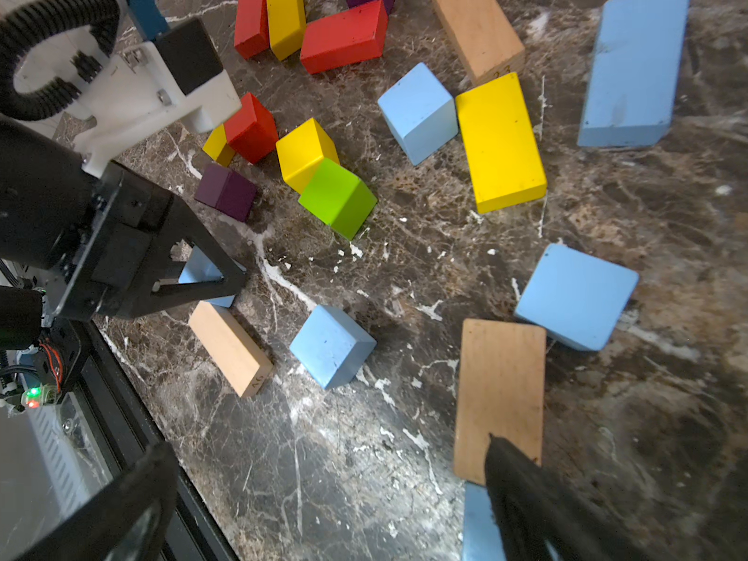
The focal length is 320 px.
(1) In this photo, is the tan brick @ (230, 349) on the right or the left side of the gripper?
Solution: Left.
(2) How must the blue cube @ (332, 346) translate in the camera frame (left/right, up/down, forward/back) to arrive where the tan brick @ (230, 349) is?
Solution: Left: 6.9 centimeters, then down: 1.3 centimeters, then forward: 5.4 centimeters.
